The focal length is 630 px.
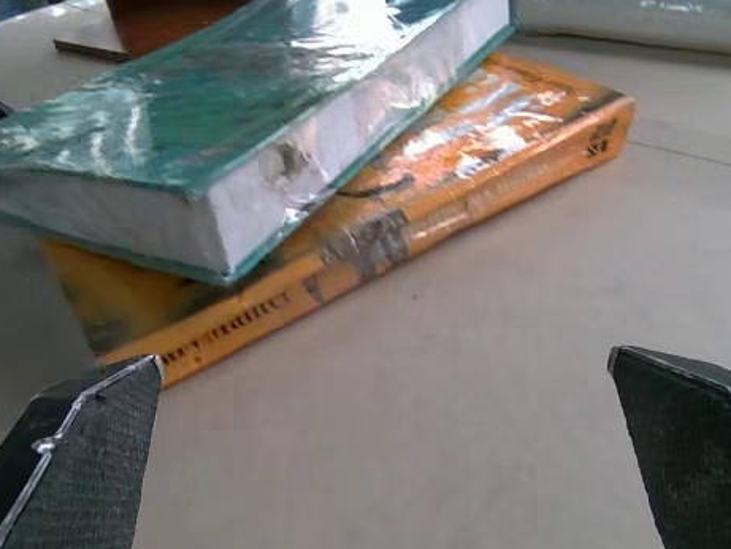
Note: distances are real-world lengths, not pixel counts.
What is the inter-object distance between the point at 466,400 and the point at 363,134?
0.334ft

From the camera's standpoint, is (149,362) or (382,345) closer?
(149,362)

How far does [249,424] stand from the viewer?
0.169 metres

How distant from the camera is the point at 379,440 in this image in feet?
0.527

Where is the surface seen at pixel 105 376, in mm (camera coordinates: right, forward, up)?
(-35, 82, -14)

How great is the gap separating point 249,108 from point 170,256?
5.7 centimetres

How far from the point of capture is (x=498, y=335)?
0.182 meters

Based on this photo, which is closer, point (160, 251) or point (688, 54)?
point (160, 251)

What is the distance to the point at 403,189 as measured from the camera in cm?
21.6

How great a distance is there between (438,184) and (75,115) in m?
0.141

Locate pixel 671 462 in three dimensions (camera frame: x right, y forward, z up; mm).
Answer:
(41, 85, -26)

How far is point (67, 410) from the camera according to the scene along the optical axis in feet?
0.230

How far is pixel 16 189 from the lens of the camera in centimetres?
19.9

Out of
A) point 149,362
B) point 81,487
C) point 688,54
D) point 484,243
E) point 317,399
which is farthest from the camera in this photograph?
point 688,54

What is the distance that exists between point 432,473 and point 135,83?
203 millimetres

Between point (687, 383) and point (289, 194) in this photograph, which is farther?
point (289, 194)

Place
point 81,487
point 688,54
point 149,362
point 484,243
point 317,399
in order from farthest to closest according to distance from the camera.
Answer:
point 688,54 → point 484,243 → point 317,399 → point 149,362 → point 81,487

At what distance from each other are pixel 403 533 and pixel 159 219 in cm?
10.6

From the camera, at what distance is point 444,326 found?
18.8 centimetres

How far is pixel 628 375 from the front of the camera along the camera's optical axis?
0.099m

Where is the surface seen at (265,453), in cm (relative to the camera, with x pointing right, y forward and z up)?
(-2.7, 16.2, -4.7)

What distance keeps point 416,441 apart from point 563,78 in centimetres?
17.7

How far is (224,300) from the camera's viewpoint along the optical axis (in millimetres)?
185
